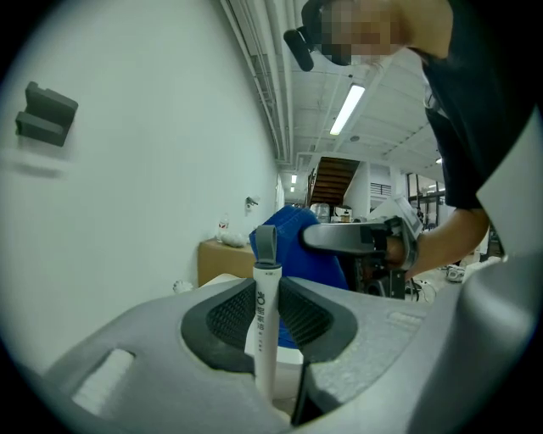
Input: how far away is the blue cloth @ (293, 247) from the camera in this shot
(1) 0.25 meters
(2) 0.13 meters
(3) 0.07 meters
Output: (2)
Input: how far away is the point at (354, 208) from the camera in this shot
(1) 6.14 meters
(2) 2.06 meters
(3) 1.19 meters
(4) 3.56 meters
Output: (4)
Input: how far away is the point at (258, 173) from the camera in this shot
(1) 3.60 meters
(2) 2.05 meters
Output: (2)
Input: how far away is the point at (336, 106) from the camera in this shot
(1) 1.74 meters
(2) 0.82 meters
Output: (1)
Input: how far away is the point at (363, 112) from the camera in this shot
(1) 3.35 meters
(2) 1.67 meters
(3) 0.83 meters
(4) 0.41 meters
Output: (2)
